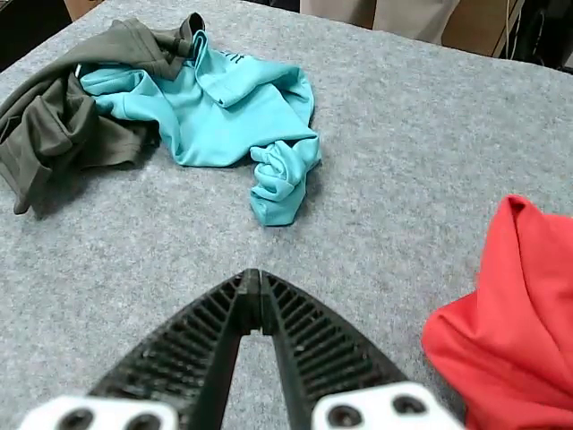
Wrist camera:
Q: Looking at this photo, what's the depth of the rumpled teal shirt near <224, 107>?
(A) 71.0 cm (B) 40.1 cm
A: B
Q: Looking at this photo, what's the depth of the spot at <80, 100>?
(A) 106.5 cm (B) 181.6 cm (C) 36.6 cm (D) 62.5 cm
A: C
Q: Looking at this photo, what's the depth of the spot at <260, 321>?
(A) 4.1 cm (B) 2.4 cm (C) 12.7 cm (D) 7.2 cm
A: C
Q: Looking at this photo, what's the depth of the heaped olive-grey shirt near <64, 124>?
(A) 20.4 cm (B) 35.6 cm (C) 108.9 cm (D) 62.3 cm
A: B
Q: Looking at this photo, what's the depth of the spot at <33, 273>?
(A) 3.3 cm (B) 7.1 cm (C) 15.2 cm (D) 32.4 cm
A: D
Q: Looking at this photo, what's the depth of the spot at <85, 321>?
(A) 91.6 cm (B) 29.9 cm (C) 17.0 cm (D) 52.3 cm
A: B
